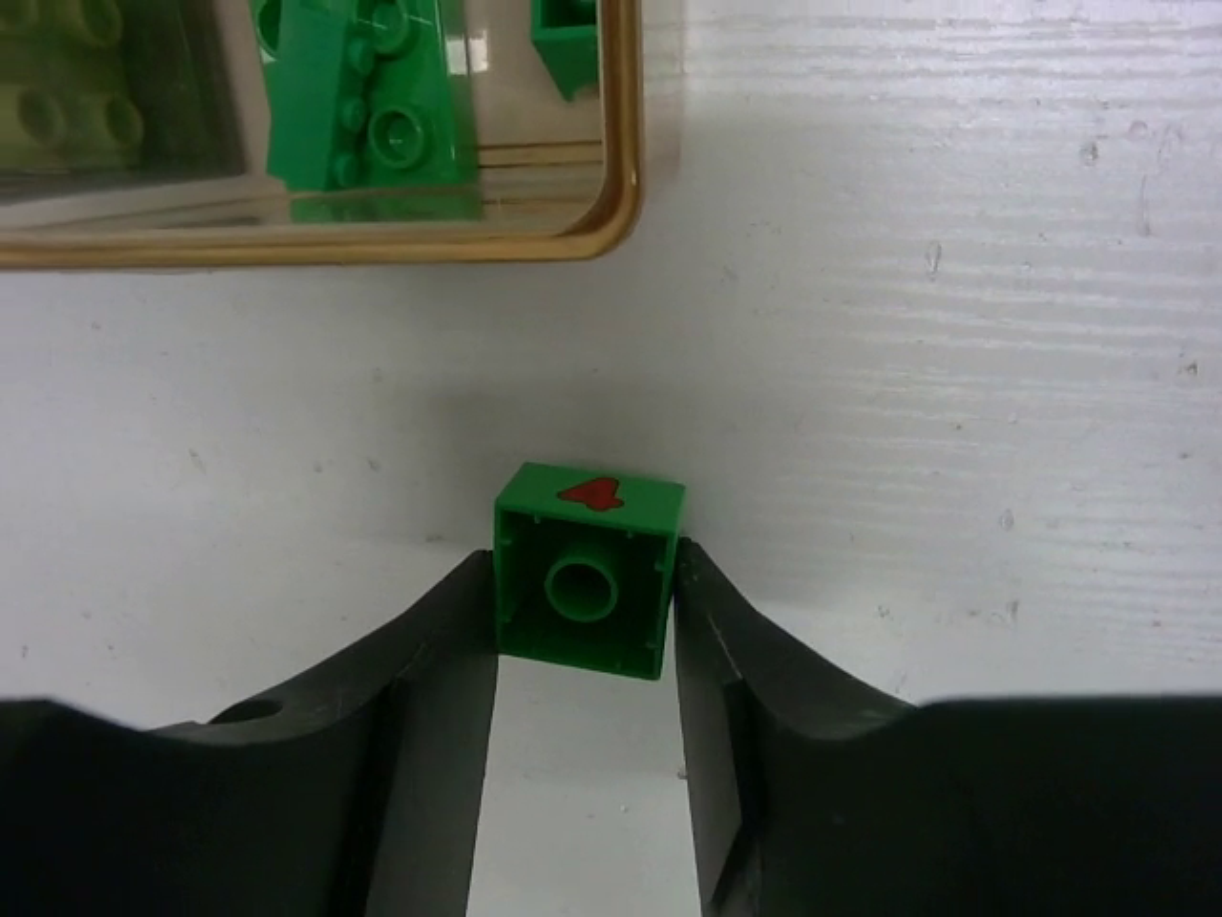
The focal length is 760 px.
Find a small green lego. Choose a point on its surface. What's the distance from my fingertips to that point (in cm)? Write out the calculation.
Where the fingertips would meet: at (588, 561), depth ≈ 14.9 cm
Small green lego: at (587, 539), depth ≈ 14.0 cm
Forward = object depth − fingertip depth = 14.0 − 14.9 = -0.9 cm
Right of the fingertips ≈ 0.0 cm
Down from the fingertips ≈ -0.5 cm
Distance = √(forward² + right² + down²) = √((-0.9)² + 0.0² + (-0.5)²) = 1.0 cm
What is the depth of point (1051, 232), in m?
0.118
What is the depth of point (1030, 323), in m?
0.123
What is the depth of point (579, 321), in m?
0.138
